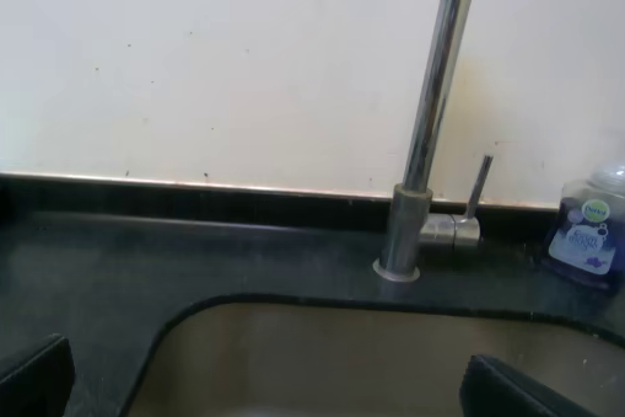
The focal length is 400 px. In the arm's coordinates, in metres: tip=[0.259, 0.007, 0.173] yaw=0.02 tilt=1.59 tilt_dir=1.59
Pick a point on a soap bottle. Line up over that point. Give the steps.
Soap bottle: pixel (608, 210)
Where the gripper would land: below the picture
Error right in the picture ≈ 0.330 m
Error up in the picture ≈ 0.290 m
Picture right, in the arm's axes = (cos(yaw), sin(yaw)) = (cos(0.02), sin(0.02)) = (1.000, 0.020)
Picture up, in the arm's axes = (-sin(yaw), cos(yaw)) = (-0.020, 1.000)
Move = error right · picture right + error up · picture up = 0.330 · (1.000, 0.020) + 0.290 · (-0.020, 1.000) = (0.324, 0.297) m
Target = tip + move = (0.259, 0.007) + (0.324, 0.297) = (0.583, 0.304) m
Distance to move = √(0.324² + 0.297²) = 0.440 m
Already lined up (within 0.02 m)? 0.440 ≥ 0.02, so no
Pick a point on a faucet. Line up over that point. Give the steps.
Faucet: pixel (418, 226)
Where the gripper would land: below the picture
Error right in the picture ≈ 0.143 m
Error up in the picture ≈ 0.282 m
Picture right, in the arm's axes = (cos(yaw), sin(yaw)) = (cos(0.02), sin(0.02)) = (1.000, 0.020)
Picture up, in the arm's axes = (-sin(yaw), cos(yaw)) = (-0.020, 1.000)
Move = error right · picture right + error up · picture up = 0.143 · (1.000, 0.020) + 0.282 · (-0.020, 1.000) = (0.137, 0.285) m
Target = tip + move = (0.259, 0.007) + (0.137, 0.285) = (0.396, 0.292) m
Distance to move = √(0.137² + 0.285²) = 0.316 m
Already lined up (within 0.02 m)? 0.316 ≥ 0.02, so no
